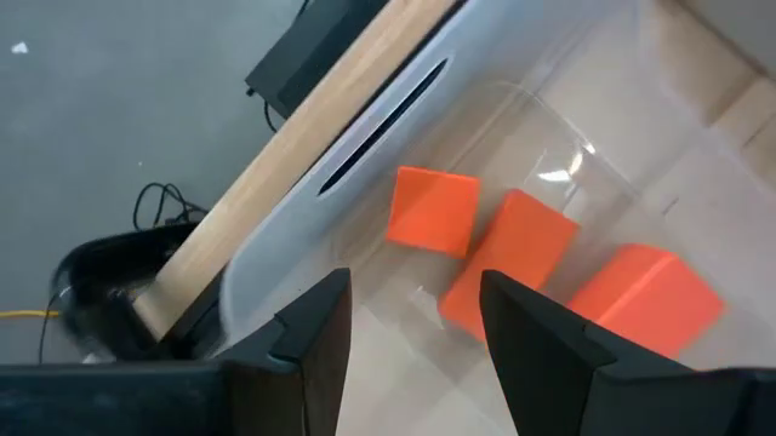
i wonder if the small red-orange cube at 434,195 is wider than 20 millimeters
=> yes
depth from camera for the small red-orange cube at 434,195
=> around 5.7 inches
